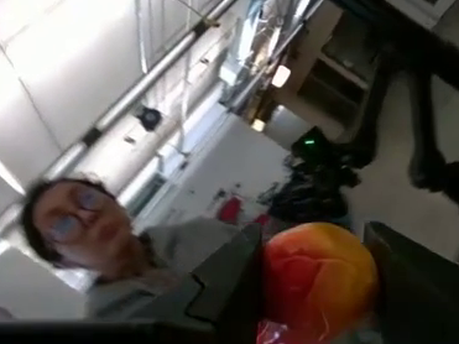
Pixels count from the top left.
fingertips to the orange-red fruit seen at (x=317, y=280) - 26 mm
